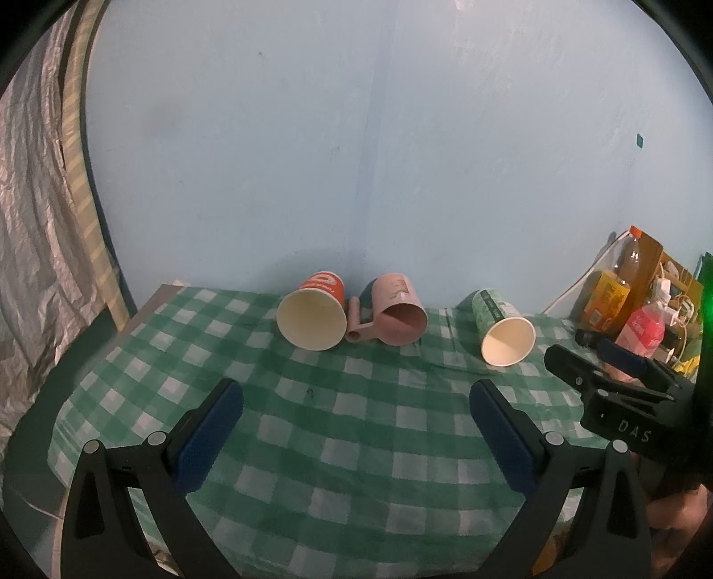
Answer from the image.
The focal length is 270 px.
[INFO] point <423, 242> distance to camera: 16.4 in.
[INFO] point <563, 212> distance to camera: 14.8 in.
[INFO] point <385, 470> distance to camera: 9.0 in.
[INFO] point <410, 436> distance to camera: 10.4 in.
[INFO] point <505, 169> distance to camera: 13.6 in.
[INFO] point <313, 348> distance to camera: 14.0 in.
